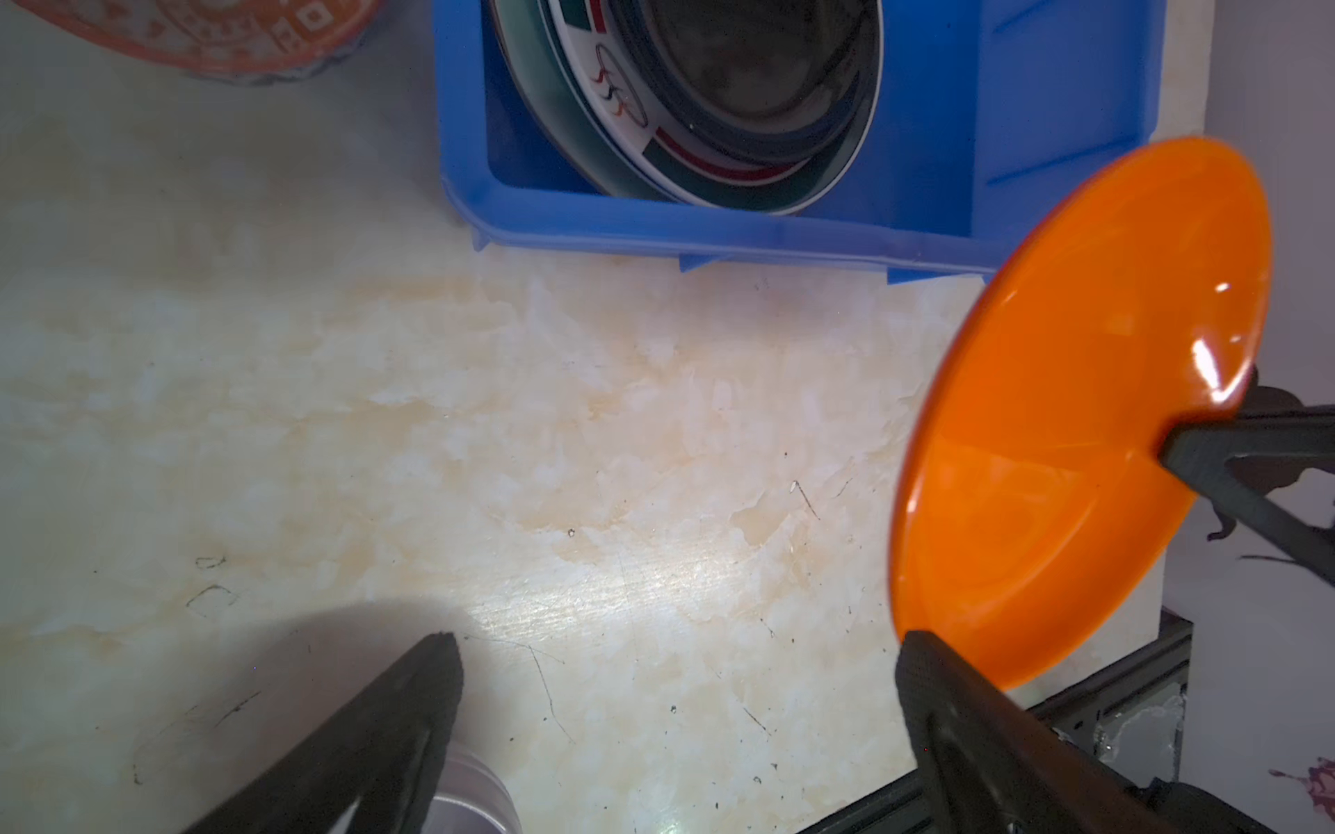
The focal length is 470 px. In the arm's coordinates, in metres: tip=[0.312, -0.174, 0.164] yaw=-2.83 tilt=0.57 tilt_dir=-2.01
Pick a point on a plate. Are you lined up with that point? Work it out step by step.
Plate: at (1110, 334)
Going straight down, the gripper lands at: (542, 491)
Gap right in the picture: about 0.154 m
Gap up in the picture: about 0.067 m
Picture right, in the arm's axes = (cos(yaw), sin(yaw)) = (cos(-2.83), sin(-2.83)) = (-0.952, -0.307)
Picture up, in the arm's axes = (-sin(yaw), cos(yaw)) = (0.307, -0.952)
Move = gap right * picture right + gap up * picture up = 0.154 * (-0.952, -0.307) + 0.067 * (0.307, -0.952) = (-0.126, -0.111) m
Goal = tip + move = (0.312, -0.174) + (-0.126, -0.111) = (0.186, -0.285) m
Distance to move = sqrt((-0.126)^2 + (-0.111)^2) = 0.168 m
Lined up (within 0.02 m)? 0.168 >= 0.02, so no
